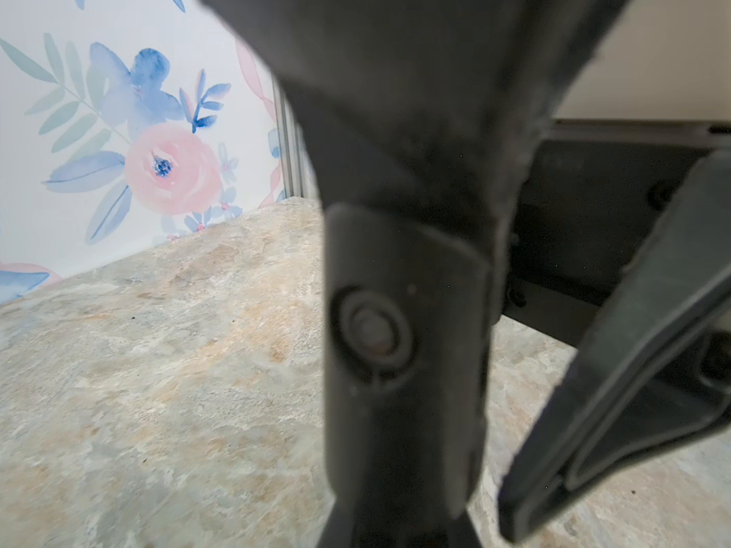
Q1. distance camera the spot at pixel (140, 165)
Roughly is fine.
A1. Relative to the camera, the spot at pixel (140, 165) sits at a depth of 20 in.

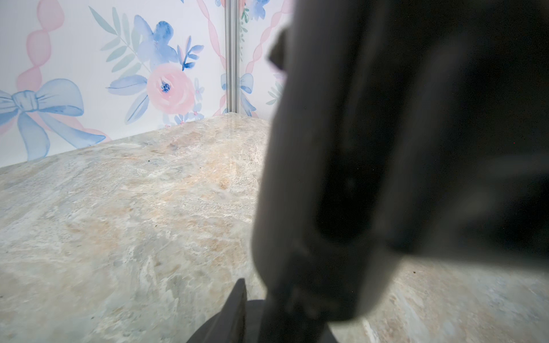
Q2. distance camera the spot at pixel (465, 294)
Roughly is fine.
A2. Relative to the camera, the spot at pixel (465, 294) sits at a depth of 7 in.

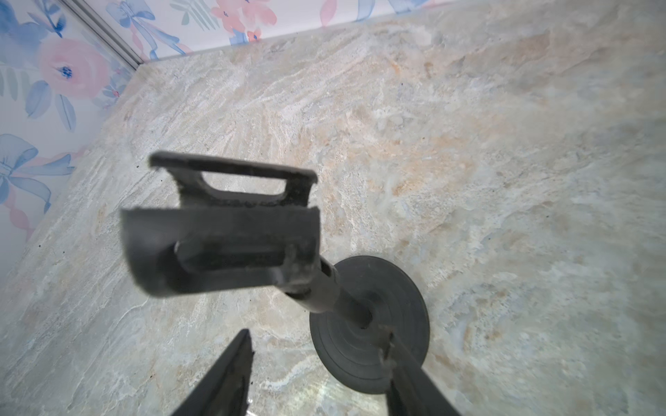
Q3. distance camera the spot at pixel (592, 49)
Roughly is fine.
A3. Relative to the camera, the spot at pixel (592, 49) sits at a depth of 11 in.

